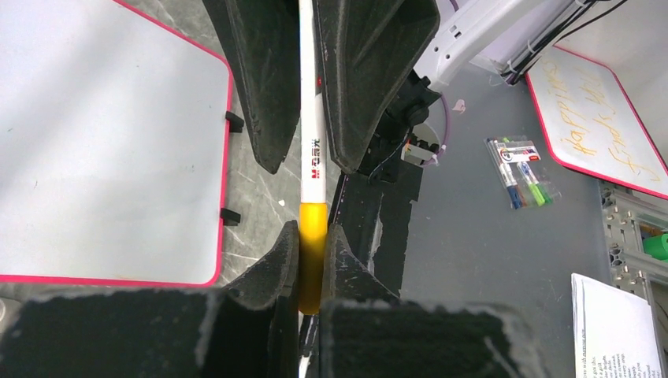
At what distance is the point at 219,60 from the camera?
0.523 metres

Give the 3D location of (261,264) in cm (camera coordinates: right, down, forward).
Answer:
(-2.0, 2.1, 9.6)

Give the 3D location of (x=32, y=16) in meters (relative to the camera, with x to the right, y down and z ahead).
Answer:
(-0.310, -0.180, 0.348)

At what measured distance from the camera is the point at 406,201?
54.7 cm

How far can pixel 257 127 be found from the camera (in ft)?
0.457

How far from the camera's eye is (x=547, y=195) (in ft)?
2.023

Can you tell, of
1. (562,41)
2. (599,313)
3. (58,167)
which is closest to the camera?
(58,167)

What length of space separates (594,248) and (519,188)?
6.86 inches

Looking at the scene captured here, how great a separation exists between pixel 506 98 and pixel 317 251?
2.419 ft

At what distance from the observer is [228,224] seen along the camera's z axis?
1.510ft

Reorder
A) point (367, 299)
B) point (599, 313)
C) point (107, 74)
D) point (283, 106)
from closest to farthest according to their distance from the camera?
1. point (367, 299)
2. point (283, 106)
3. point (107, 74)
4. point (599, 313)

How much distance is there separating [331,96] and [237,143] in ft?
1.418

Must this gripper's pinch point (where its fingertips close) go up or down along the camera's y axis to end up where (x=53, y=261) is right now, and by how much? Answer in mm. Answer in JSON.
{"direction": "down", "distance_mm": 46}

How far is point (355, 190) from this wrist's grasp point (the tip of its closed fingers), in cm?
38.7

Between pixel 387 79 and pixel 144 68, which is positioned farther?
pixel 144 68

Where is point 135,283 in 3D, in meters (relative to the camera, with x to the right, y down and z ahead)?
(-0.203, 0.095, 0.347)

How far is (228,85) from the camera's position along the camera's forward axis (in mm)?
519

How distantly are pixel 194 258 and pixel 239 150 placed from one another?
0.608 ft

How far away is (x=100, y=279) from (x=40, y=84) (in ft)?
0.667

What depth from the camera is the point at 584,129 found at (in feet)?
2.249

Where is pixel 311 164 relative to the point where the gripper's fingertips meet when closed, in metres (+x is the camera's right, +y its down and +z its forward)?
(-0.002, -0.028, -0.021)

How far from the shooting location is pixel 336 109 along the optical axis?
11.6cm

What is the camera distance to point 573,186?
0.656 m

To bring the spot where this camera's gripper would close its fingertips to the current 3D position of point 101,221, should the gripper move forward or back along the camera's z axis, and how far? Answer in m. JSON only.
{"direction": "forward", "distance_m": 0.190}

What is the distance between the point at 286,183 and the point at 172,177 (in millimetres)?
162

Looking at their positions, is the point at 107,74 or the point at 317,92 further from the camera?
the point at 107,74

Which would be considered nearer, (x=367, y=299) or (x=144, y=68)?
(x=367, y=299)
